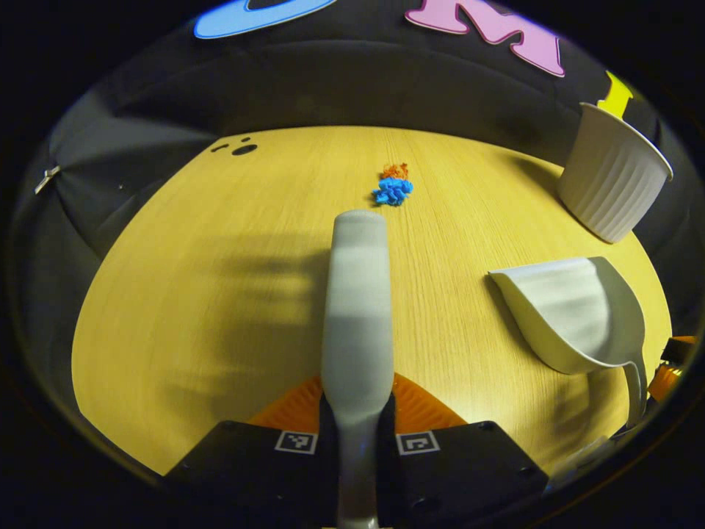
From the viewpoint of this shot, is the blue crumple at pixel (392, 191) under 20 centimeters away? no
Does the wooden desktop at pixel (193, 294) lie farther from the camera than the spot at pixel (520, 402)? yes
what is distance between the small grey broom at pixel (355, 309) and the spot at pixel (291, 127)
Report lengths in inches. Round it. Just about 22 inches.
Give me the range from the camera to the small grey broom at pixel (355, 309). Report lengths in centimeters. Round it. Maybe 13 centimeters.
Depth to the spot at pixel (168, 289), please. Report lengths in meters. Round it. It's 0.19 meters away.
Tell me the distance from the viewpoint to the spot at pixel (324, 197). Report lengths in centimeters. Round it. I'd estimate 27 centimeters.
